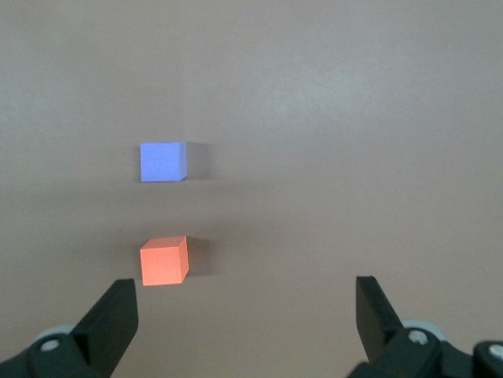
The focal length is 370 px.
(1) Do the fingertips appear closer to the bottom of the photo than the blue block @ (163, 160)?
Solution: Yes
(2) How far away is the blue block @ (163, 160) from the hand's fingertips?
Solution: About 444mm
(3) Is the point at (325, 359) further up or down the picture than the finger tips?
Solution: Down
